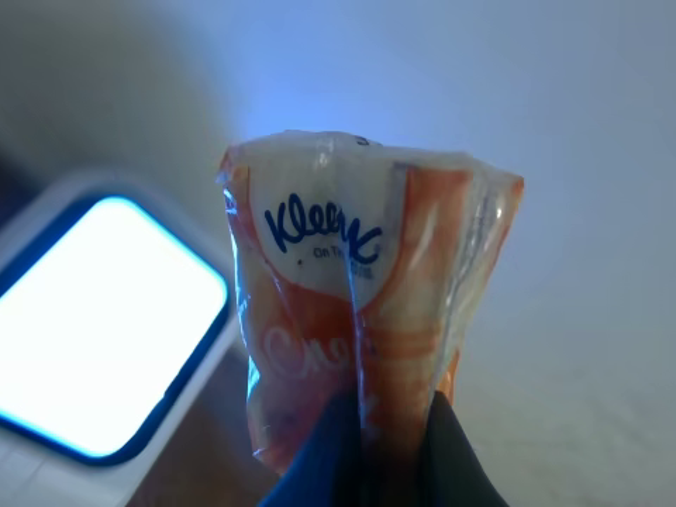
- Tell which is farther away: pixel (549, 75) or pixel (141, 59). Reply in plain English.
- Pixel (141, 59) is further.
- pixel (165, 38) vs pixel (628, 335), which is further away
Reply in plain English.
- The farther one is pixel (628, 335).
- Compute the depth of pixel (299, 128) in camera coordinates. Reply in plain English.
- The camera is 19.1 centimeters from pixel (299, 128).
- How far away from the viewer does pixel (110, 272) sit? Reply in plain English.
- Depth: 18.4 centimeters.
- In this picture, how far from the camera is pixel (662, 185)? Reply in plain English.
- 16.3 centimeters or so.
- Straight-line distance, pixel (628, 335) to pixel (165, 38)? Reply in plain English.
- I get 24.4 centimeters.
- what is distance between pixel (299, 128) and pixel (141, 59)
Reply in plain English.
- About 6.8 centimeters.
